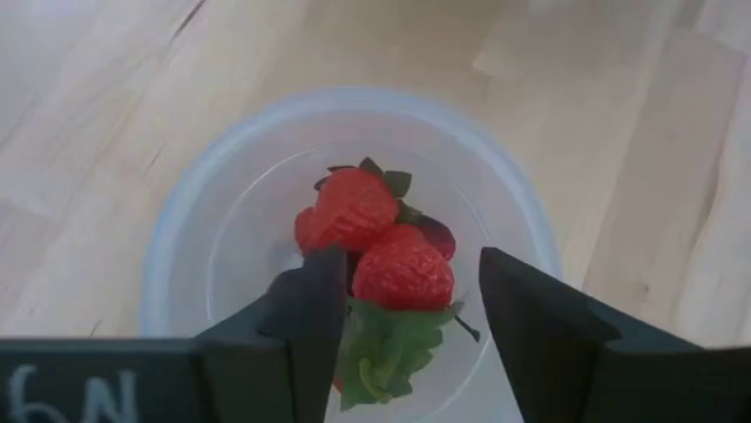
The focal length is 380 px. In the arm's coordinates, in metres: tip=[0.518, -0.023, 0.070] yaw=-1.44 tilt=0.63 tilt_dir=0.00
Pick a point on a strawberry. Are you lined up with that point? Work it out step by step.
Strawberry: pixel (403, 269)
Going straight down, the gripper lands at: (409, 274)
Gap right in the picture ≈ -0.002 m
Gap up in the picture ≈ 0.001 m
Picture right, in the arm's axes = (cos(yaw), sin(yaw)) = (cos(-1.44), sin(-1.44)) = (0.130, -0.991)
Picture up, in the arm's axes = (-sin(yaw), cos(yaw)) = (0.991, 0.130)
Move = gap right × picture right + gap up × picture up = -0.002 × (0.130, -0.991) + 0.001 × (0.991, 0.130) = (0.001, 0.002) m
Goal = tip + move = (0.518, -0.023) + (0.001, 0.002) = (0.519, -0.021) m
Length of the move = √(0.001² + 0.002²) = 0.002 m
Lined up (within 0.02 m)? 0.002 < 0.02, so yes
